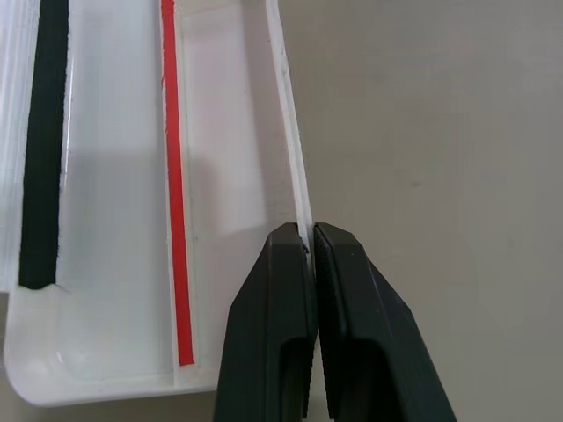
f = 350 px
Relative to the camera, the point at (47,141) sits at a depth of 13 centimeters.
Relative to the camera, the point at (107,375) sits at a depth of 11 centimeters.
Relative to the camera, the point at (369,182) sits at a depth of 11 centimeters.
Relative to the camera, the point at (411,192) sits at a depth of 11 centimeters.
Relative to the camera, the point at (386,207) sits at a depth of 11 centimeters.
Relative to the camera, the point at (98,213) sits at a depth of 12 centimeters.
